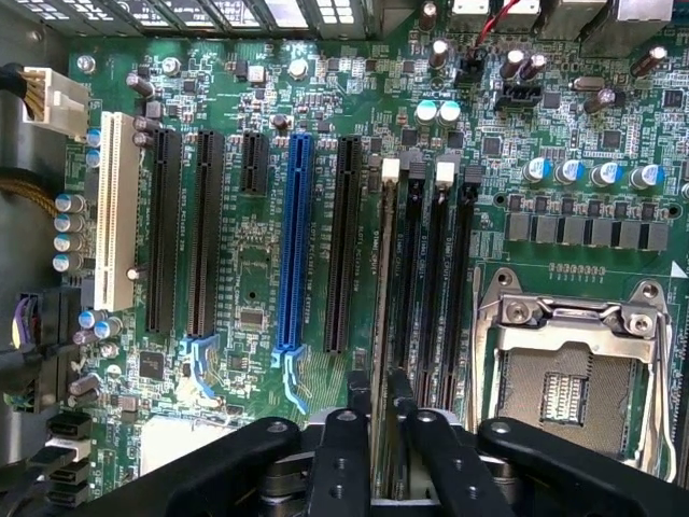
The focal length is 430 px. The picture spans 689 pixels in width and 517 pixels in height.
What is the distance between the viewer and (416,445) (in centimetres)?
9.6

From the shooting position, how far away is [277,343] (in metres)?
0.180

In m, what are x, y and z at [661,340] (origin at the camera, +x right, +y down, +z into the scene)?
(0.124, 0.030, 0.164)

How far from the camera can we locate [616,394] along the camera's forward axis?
169mm

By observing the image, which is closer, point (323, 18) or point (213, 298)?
point (323, 18)

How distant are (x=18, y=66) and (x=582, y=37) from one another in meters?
0.232

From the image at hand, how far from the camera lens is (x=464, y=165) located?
17.4cm

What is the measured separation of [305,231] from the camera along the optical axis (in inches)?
7.09

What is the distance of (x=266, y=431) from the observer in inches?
3.84

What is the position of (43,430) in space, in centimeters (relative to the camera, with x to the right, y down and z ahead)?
(-14.5, 8.0, 20.2)

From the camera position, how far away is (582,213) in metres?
0.169

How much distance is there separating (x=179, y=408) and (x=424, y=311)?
0.401 feet

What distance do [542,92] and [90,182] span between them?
0.196 metres

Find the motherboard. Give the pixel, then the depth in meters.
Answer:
(259, 280), 0.189 meters

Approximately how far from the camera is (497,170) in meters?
0.173

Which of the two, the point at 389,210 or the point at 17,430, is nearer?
the point at 389,210

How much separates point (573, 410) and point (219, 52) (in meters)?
0.214
